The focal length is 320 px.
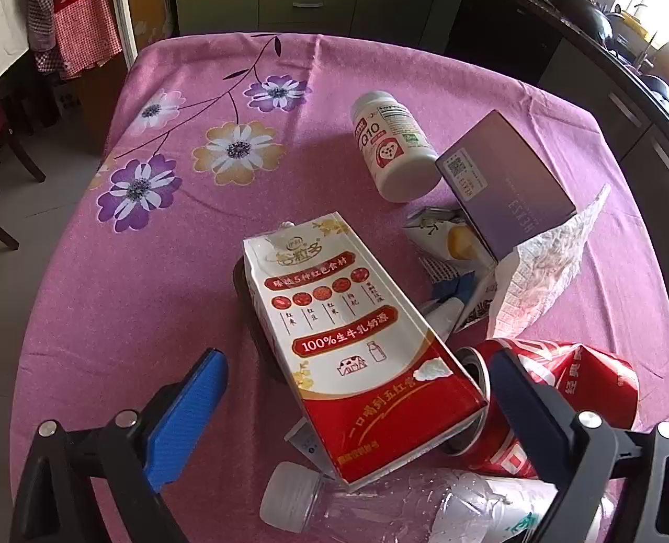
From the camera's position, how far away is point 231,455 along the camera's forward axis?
0.138m

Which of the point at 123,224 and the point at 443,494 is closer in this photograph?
the point at 443,494

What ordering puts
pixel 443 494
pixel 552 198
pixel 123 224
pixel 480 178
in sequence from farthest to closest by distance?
pixel 123 224
pixel 480 178
pixel 552 198
pixel 443 494

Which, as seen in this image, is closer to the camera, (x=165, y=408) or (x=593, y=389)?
(x=165, y=408)

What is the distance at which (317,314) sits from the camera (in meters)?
0.117

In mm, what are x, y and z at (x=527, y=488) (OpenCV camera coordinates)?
(80, 95, 96)

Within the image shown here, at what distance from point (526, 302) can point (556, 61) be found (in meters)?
0.984

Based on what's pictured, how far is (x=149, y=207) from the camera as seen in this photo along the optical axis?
0.649ft

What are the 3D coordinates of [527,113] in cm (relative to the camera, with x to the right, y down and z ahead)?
(23.1, -19.2, 30.4)

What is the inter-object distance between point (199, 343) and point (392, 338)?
11.0 cm

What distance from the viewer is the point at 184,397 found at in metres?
0.082

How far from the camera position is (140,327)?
6.36 inches

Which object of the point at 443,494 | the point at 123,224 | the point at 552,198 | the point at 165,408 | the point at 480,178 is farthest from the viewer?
the point at 123,224

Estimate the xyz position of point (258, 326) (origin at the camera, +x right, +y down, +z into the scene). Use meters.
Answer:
(-0.036, 0.026, 0.146)

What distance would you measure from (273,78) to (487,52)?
1110mm

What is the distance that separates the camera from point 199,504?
0.404 feet

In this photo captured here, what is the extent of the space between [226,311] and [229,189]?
0.088 meters

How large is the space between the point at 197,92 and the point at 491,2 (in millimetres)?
1223

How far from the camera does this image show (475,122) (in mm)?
281

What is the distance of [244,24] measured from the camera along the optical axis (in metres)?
1.164

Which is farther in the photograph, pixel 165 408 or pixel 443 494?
pixel 443 494

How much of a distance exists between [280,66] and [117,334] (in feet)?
0.953

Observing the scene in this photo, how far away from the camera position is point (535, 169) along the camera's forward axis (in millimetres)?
137
